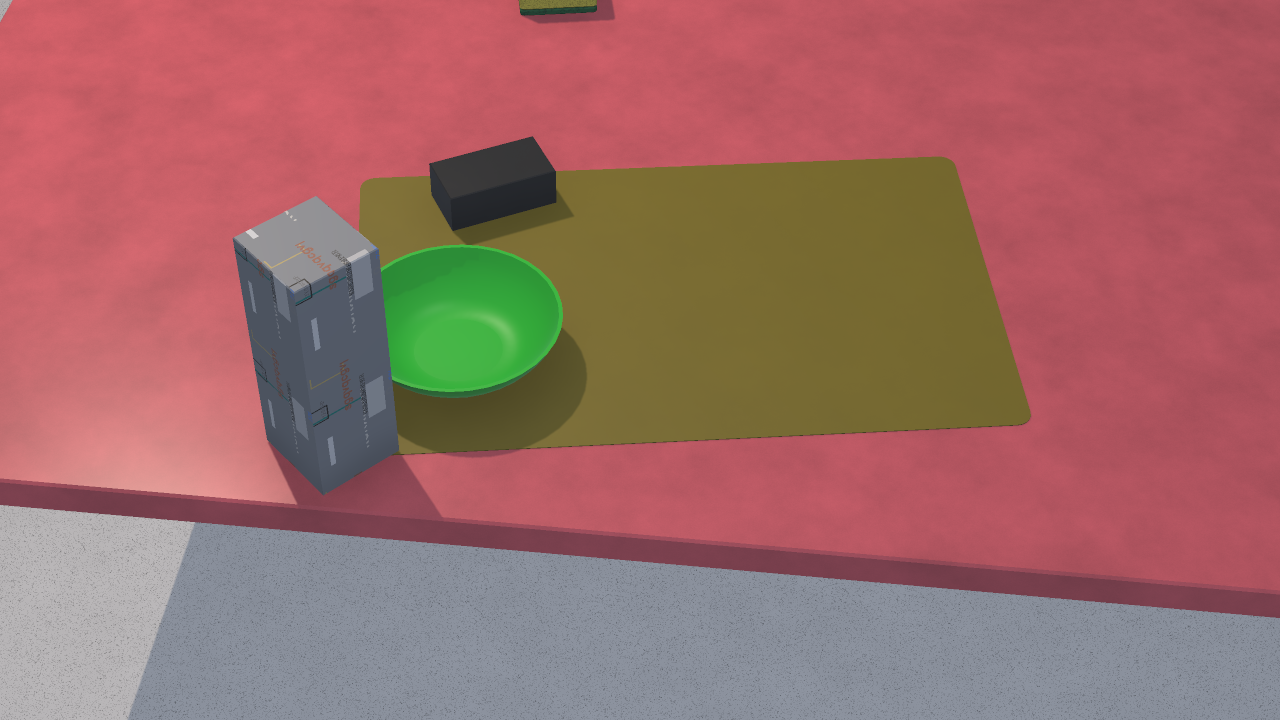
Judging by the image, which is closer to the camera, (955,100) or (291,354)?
(291,354)

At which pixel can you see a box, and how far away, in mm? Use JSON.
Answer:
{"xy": [493, 183], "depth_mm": 1593}

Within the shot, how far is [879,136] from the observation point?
67.00 inches

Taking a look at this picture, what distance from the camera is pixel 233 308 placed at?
1.535 metres

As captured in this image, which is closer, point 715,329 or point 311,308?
point 311,308

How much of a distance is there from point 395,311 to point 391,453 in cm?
13.7

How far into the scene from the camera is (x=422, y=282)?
1.528 m

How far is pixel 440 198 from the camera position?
1.609m

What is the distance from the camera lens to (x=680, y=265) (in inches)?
62.14

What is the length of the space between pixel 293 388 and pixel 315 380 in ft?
0.091

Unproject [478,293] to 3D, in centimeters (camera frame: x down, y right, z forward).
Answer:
(-5.2, -12.6, 153.3)

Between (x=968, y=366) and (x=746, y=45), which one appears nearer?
(x=968, y=366)

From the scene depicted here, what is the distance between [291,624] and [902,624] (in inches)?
26.39

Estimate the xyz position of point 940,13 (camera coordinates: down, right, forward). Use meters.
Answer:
(-0.322, 0.280, 1.834)

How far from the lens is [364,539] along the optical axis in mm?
2244

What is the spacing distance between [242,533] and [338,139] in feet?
2.324

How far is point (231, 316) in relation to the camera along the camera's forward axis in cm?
152.9

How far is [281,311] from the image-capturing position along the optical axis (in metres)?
1.292
